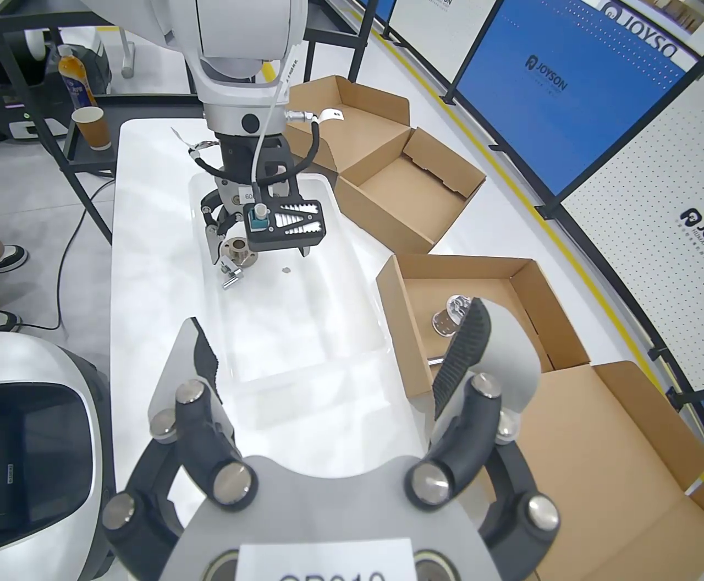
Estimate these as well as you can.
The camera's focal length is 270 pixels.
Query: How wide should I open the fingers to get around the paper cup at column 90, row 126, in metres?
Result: Maybe 0.073 metres.
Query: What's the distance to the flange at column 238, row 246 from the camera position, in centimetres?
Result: Maybe 40.7 centimetres.
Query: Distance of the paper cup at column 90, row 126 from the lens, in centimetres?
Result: 65.2 centimetres or so.
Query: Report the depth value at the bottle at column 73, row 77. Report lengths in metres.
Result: Approximately 0.644 metres.
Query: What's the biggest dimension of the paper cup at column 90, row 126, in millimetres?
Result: Estimated 121 millimetres.
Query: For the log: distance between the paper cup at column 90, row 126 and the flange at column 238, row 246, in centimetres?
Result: They're about 68.9 centimetres apart.
